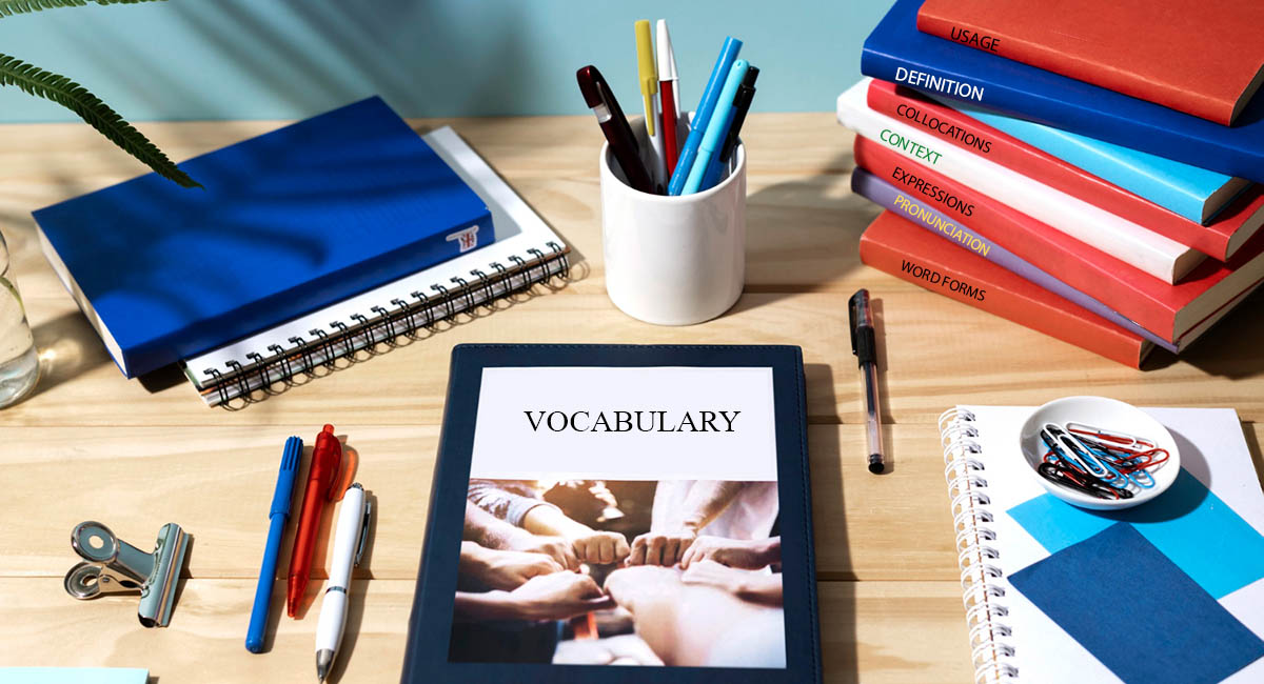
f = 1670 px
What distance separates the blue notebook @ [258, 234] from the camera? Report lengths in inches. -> Close to 37.9 inches.
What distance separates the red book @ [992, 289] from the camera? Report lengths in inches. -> Close to 37.2 inches.
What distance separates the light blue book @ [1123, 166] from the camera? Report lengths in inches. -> Close to 34.0 inches.
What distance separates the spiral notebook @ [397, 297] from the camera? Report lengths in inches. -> Close to 37.6 inches.
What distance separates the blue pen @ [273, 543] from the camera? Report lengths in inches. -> Close to 33.1 inches.
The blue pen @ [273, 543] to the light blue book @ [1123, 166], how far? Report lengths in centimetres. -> Roughly 47.5 centimetres in a straight line.
